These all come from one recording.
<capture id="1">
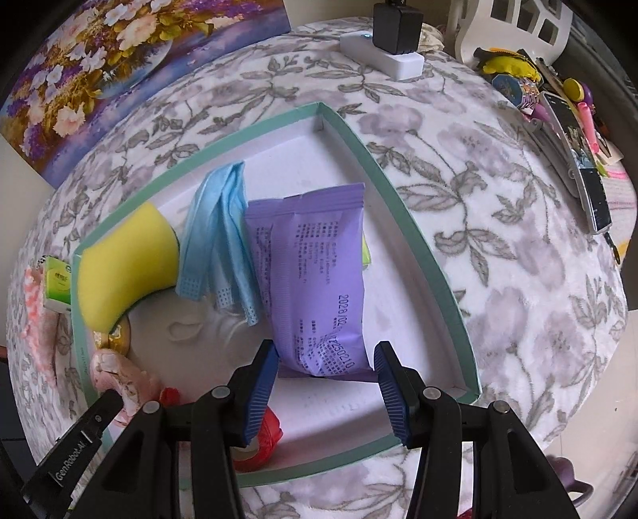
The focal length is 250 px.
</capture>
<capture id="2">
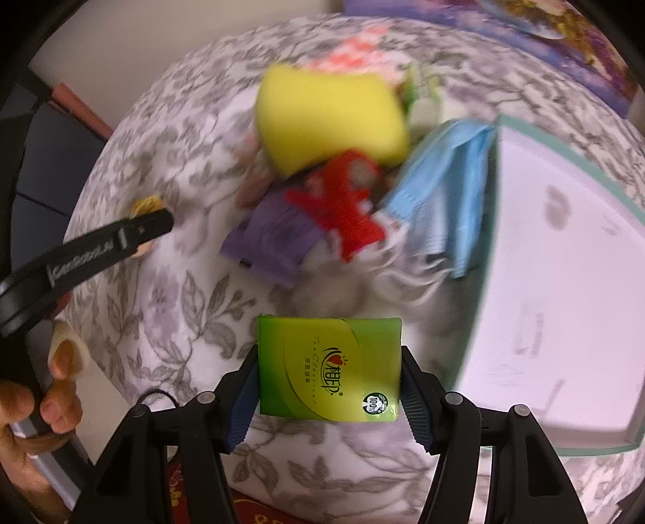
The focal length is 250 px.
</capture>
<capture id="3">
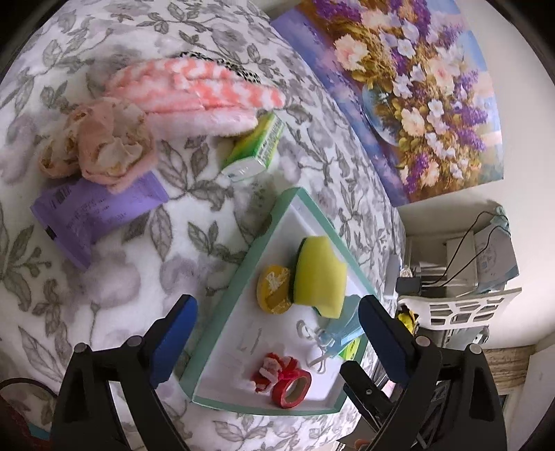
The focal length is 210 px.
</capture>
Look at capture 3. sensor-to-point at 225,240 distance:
190 millimeters
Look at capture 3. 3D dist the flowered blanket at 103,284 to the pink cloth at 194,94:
155 millimeters
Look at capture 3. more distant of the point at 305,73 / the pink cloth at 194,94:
The point at 305,73
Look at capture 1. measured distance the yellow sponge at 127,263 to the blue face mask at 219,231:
84 millimeters
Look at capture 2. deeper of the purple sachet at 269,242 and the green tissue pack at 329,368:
The purple sachet
